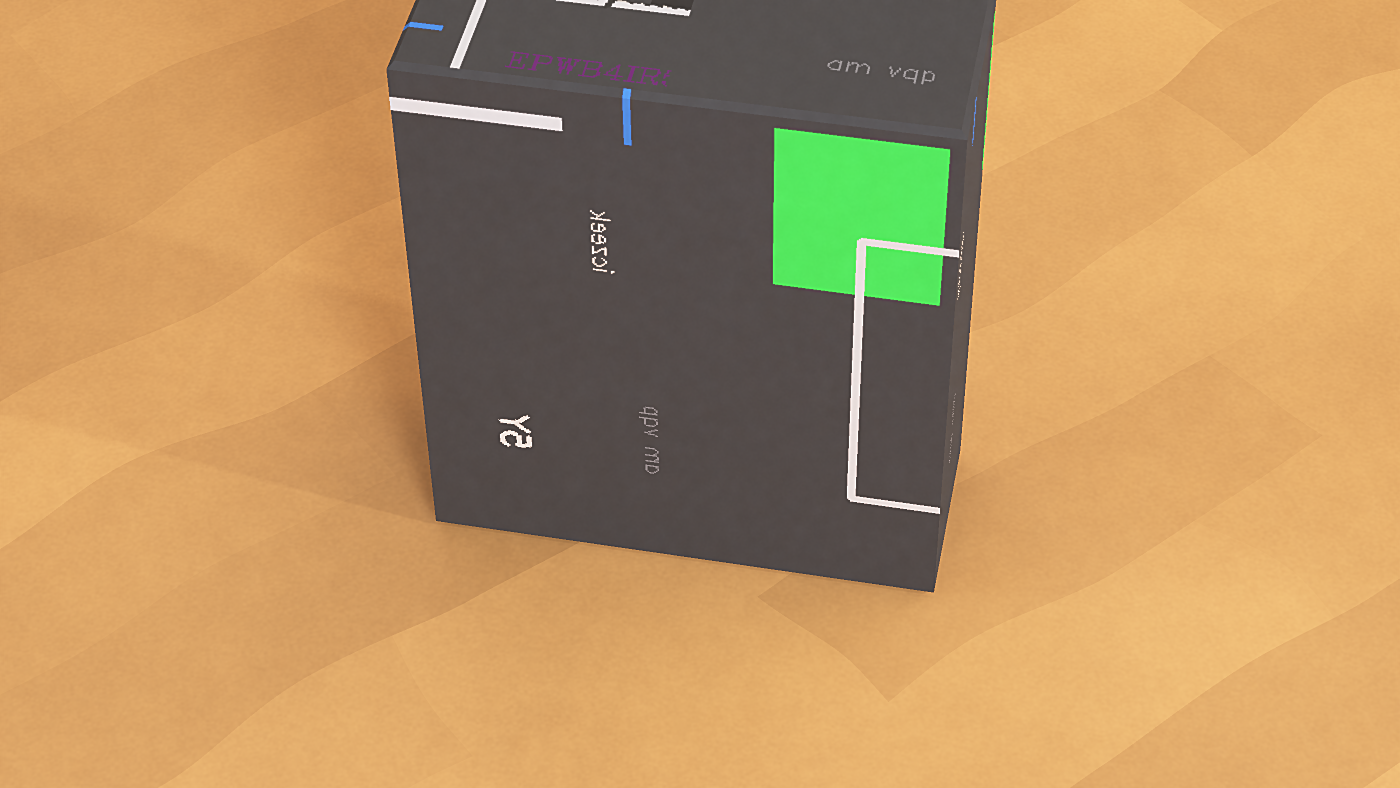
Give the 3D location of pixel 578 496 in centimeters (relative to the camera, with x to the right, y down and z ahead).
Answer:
(-1.6, 1.4, 39.1)

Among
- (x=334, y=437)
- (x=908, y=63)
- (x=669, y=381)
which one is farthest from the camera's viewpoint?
(x=334, y=437)

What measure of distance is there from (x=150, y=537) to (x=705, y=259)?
0.309 ft

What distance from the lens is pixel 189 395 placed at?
41.8 cm

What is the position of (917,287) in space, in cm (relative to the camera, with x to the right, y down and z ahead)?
(2.6, -1.3, 35.1)

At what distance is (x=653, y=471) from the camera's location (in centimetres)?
38.4

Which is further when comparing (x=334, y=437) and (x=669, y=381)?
(x=334, y=437)

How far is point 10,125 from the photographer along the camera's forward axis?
459mm

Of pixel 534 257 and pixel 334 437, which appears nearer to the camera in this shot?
pixel 534 257

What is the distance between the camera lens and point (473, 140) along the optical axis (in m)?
0.349

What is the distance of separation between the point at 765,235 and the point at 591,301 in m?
0.026

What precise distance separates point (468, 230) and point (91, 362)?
0.088 m

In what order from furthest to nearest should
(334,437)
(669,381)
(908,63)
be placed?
1. (334,437)
2. (669,381)
3. (908,63)

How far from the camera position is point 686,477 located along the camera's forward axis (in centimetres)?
38.4

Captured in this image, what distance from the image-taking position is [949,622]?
388 millimetres

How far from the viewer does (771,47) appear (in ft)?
1.129

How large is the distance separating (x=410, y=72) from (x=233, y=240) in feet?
0.344

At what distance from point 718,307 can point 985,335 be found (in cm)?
7.5

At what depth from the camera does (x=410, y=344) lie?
42.5 centimetres

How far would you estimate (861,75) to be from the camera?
0.341 m

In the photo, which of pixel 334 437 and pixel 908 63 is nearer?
pixel 908 63

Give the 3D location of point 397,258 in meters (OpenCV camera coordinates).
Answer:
(-0.045, -0.020, 0.437)

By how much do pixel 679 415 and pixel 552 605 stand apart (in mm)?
34
